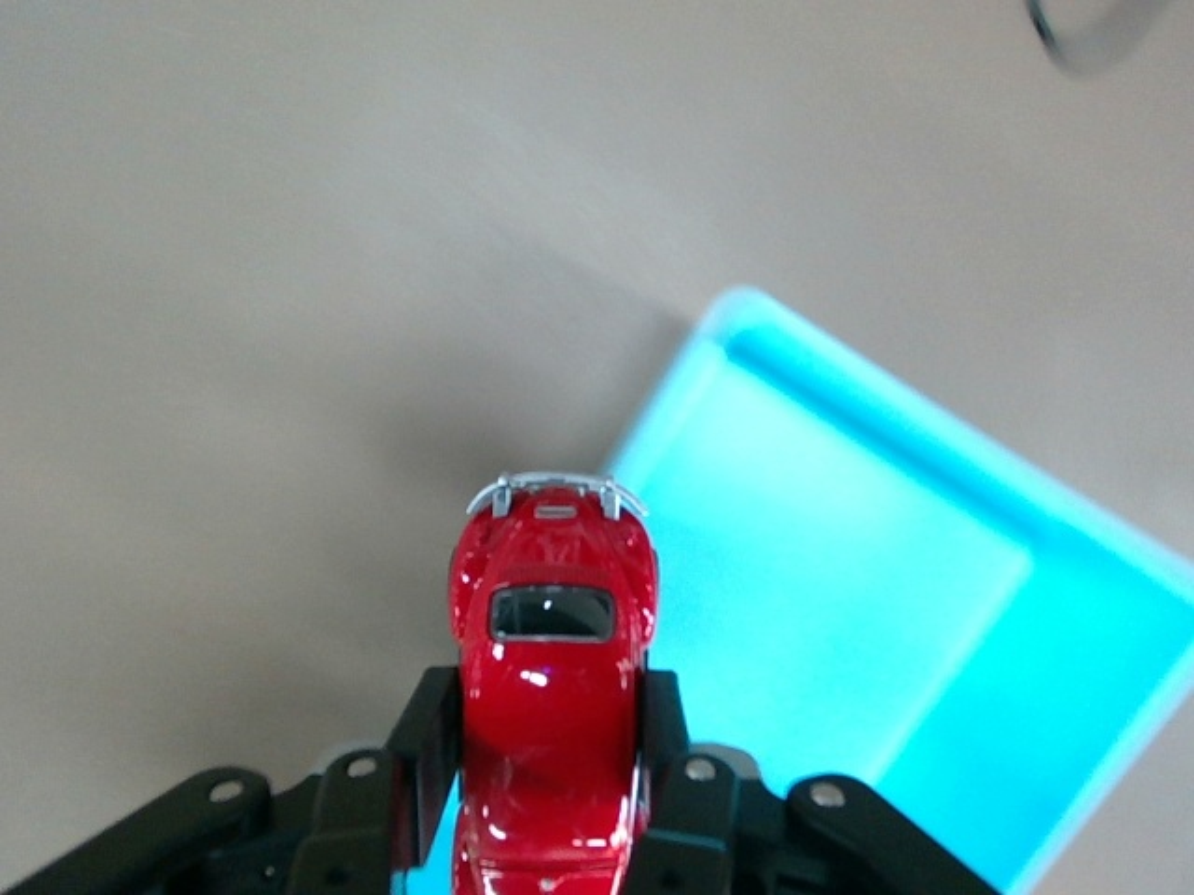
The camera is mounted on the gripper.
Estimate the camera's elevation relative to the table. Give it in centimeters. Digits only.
36.1

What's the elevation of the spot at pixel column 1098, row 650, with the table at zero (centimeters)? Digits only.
6.9

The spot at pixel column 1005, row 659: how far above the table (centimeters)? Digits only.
2.9

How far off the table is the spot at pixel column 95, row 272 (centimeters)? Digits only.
0.0

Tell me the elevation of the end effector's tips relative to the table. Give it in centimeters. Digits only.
20.9

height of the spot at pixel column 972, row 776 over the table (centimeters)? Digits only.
5.5

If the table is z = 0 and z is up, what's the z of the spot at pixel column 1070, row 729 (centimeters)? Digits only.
8.1

